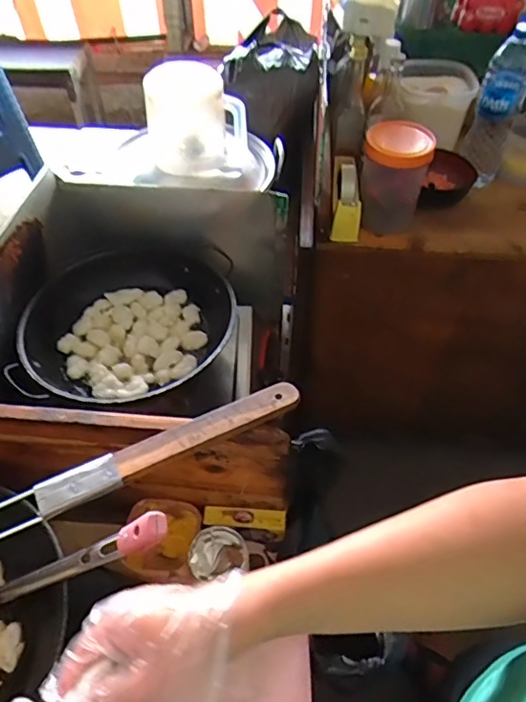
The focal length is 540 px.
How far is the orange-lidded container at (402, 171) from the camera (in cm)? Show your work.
Edges: (401, 119), (388, 234)
Real size ≈ 22.0 cm
Size in pixels = sqrt((401 - 388)^2 + (234 - 119)^2) = 116 px
Distance = focal length * real size / size in pixels = 540 * 22.0 / 116 = 102.4 cm
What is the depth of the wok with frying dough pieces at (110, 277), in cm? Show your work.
Edges: (17, 326), (234, 326)
Real size ≈ 33.2 cm
Size in pixels = 234 - 17 = 217 px
Distance = focal length * real size / size in pixels = 540 * 33.2 / 217 = 82.6 cm
